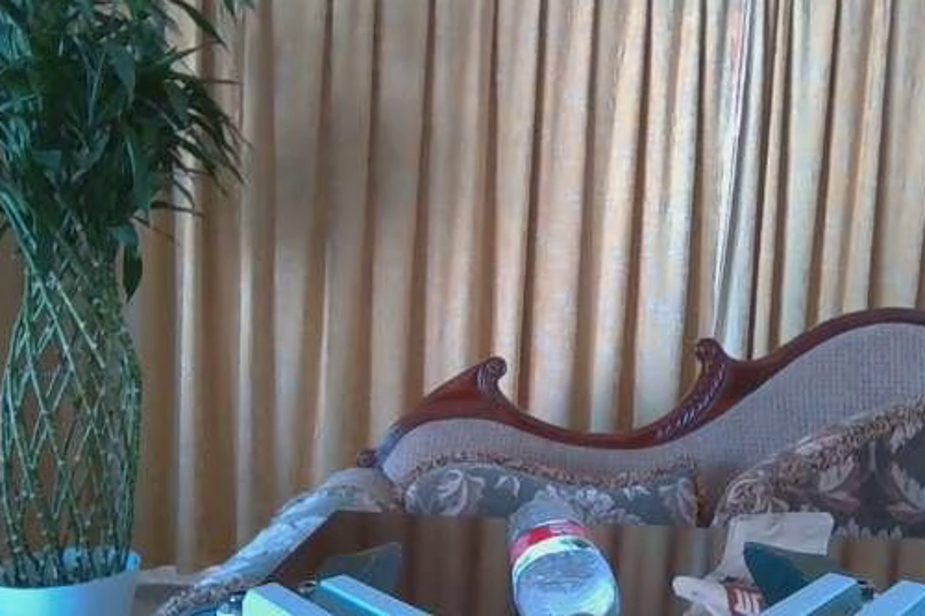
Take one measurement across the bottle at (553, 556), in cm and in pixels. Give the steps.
Actual span ≈ 6.4 cm
Edges: (509, 559), (601, 553)
Span in the image = √((601 - 509)² + (559 - 553)²) = 92 px
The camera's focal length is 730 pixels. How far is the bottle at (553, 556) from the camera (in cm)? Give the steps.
Depth = focal length · actual span / span in the image = 730 · 6.4 / 92 = 50.8 cm
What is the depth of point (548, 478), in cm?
169.9
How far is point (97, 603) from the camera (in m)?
1.74
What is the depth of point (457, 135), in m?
2.36
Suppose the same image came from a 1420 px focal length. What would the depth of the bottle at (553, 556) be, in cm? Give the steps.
Depth = focal length · actual span / span in the image = 1420 · 6.4 / 92 = 98.8 cm
